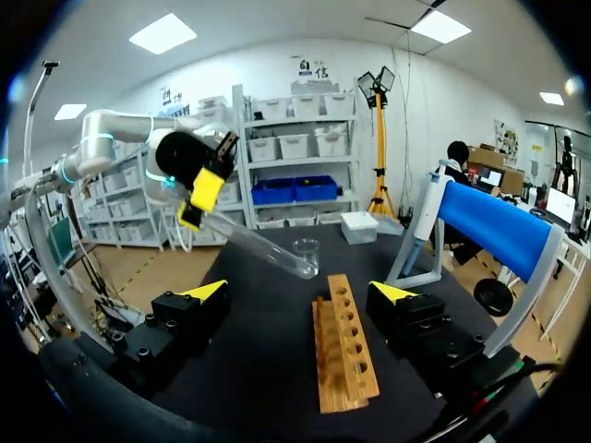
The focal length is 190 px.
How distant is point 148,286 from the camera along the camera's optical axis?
56.71 inches

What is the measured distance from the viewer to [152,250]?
2130 millimetres

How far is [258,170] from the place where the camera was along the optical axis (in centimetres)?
235.5

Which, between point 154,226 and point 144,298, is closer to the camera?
point 144,298

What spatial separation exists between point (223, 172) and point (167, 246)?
2.75 meters

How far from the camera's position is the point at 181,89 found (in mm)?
1926

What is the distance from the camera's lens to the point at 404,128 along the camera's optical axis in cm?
213.8

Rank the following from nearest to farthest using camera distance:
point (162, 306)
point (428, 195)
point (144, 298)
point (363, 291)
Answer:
point (162, 306)
point (428, 195)
point (363, 291)
point (144, 298)

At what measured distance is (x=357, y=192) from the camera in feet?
6.61

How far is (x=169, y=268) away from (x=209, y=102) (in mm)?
1850

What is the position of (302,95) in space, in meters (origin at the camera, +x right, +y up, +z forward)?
(0.029, 1.158, 1.630)

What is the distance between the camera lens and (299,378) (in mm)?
226

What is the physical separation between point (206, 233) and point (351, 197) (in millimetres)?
1650

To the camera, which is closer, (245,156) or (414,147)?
(245,156)

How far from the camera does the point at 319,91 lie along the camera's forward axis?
6.622ft

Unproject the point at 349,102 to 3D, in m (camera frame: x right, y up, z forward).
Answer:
(0.490, 1.101, 1.636)

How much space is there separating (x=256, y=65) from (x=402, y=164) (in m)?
2.31

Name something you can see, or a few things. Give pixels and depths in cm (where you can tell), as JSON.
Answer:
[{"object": "test tube", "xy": [253, 244]}, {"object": "rack", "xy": [343, 355], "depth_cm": 19.3}]
